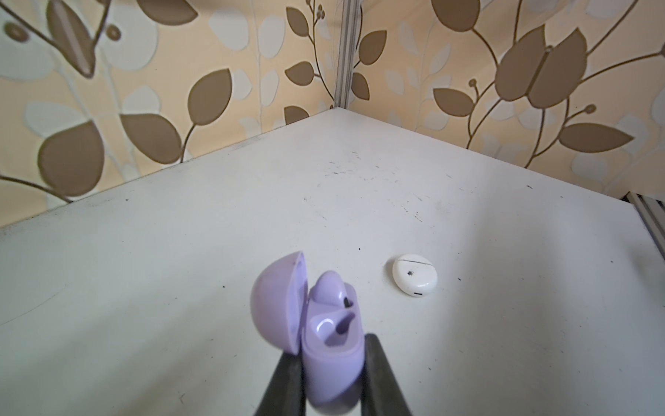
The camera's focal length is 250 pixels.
Give me the direct distance from the shut white case near (415, 274) to the surface at (97, 154).
a) 30.3 cm
b) 12.6 cm
c) 47.0 cm
d) 19.5 cm
=> c) 47.0 cm
Distance of the shut white case near (415, 274) from camera < 13 cm?
a) No
b) Yes
=> a) No
Range to the lilac charging case near (326, 378)?
a) 22.8 cm
b) 4.2 cm
c) 7.4 cm
d) 12.9 cm
=> c) 7.4 cm
Which has the larger depth value, the surface at (205, 330) or the surface at (395, 278)?
a) the surface at (205, 330)
b) the surface at (395, 278)
=> b) the surface at (395, 278)
I'm trying to tell which is farther from the camera, the surface at (97, 154) or the surface at (523, 101).
a) the surface at (523, 101)
b) the surface at (97, 154)
=> a) the surface at (523, 101)
What is the depth value of the surface at (457, 2)?
a) 119.1 cm
b) 542.9 cm
c) 254.2 cm
d) 55.8 cm
=> d) 55.8 cm
